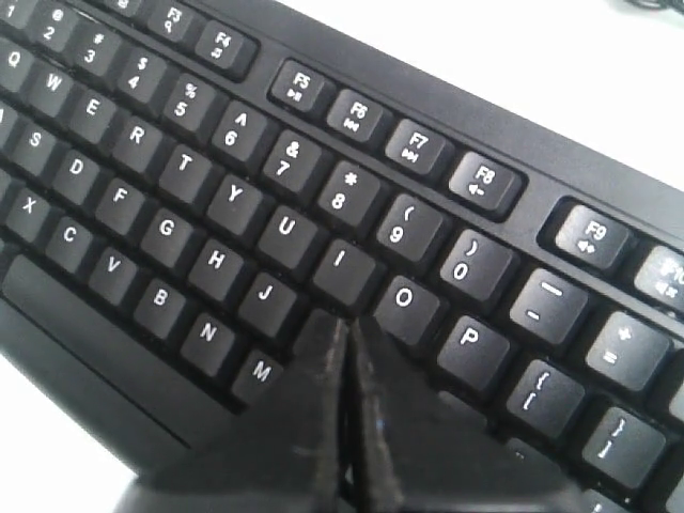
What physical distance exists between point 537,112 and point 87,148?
5.50 inches

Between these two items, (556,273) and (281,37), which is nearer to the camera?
(556,273)

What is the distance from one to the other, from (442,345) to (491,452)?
0.229ft

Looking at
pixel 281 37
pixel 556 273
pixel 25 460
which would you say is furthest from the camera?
pixel 25 460

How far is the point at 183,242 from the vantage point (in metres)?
0.16

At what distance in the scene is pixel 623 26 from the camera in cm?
14.9

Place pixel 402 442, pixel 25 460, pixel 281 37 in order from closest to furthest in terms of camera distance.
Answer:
pixel 402 442, pixel 281 37, pixel 25 460

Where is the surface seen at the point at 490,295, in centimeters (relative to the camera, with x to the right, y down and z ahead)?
(3.7, 1.5, 13.1)

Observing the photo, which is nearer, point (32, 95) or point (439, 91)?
point (439, 91)

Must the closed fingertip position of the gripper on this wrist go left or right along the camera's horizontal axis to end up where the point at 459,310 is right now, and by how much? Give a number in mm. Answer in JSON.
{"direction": "right", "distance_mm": 28}

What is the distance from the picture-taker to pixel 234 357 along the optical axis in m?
0.15

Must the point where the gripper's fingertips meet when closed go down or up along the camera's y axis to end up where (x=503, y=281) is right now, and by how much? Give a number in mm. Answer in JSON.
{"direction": "up", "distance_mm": 22}

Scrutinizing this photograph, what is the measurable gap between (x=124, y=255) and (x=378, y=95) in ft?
0.30

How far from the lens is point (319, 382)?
0.09m

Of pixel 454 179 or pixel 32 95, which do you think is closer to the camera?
pixel 454 179

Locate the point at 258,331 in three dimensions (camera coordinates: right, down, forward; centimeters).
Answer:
(-2.3, 2.7, 14.7)

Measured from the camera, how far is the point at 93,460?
0.18 meters

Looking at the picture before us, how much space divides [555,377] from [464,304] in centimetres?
2.7

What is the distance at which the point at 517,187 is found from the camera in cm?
13.4

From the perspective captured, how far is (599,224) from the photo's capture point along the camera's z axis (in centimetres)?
12.5

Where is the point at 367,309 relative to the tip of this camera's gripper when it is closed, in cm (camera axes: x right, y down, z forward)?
(0.5, -1.4, 2.1)

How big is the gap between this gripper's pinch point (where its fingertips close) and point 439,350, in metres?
0.03

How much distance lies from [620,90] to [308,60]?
8.8cm

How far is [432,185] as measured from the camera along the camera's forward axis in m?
0.14

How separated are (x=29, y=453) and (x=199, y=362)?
0.08 meters

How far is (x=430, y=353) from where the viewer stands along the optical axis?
0.14 metres

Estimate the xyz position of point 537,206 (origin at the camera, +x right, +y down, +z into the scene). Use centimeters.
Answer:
(4.9, -0.7, 13.2)
